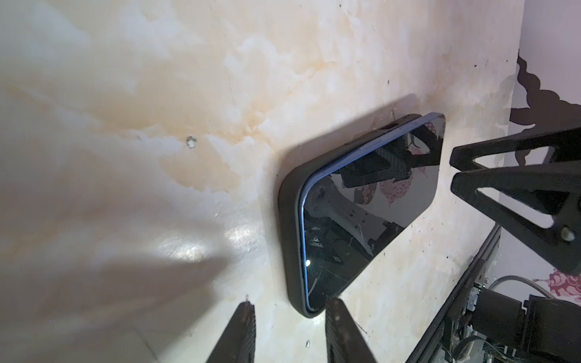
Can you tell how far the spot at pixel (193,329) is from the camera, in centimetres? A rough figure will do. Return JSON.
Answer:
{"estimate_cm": 10}
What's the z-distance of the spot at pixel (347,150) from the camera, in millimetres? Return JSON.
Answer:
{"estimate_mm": 132}
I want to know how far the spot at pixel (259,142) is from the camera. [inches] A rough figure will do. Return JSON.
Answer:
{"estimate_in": 4}
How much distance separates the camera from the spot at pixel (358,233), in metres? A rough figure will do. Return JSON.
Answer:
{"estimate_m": 0.14}
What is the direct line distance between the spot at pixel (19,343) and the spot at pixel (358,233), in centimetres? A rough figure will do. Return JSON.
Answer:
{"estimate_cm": 13}
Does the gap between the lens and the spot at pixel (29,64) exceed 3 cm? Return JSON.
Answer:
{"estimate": true}
